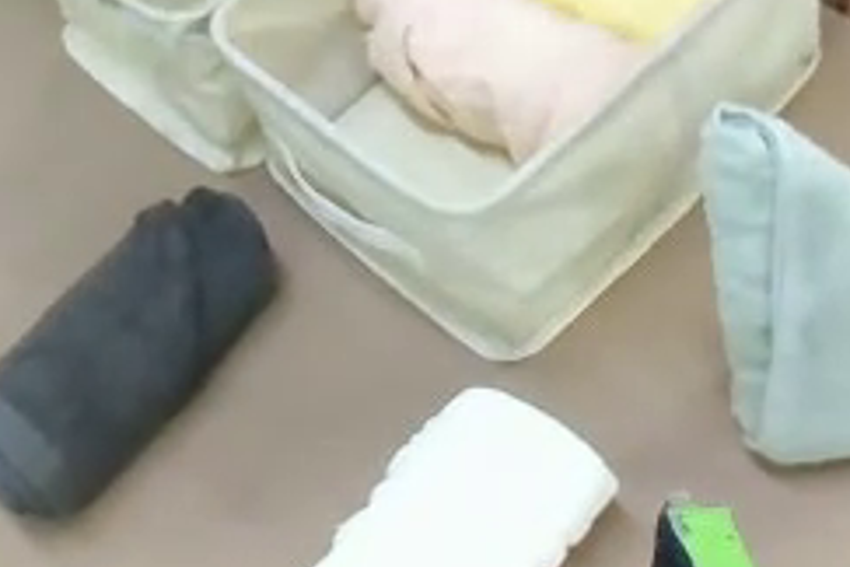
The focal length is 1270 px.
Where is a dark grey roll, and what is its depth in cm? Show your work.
Location: (134, 337)
Edges: (63, 295), (178, 408)
Apparent size = sqrt((178 - 63)**2 + (408 - 295)**2) = 161 px
Actual size ~ 8.6 cm
Distance from the camera = focal length * actual size / apparent size = 1270 * 8.6 / 161 = 67.8 cm
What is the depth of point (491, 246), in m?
0.577
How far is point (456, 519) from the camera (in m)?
0.542
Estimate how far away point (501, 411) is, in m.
0.571
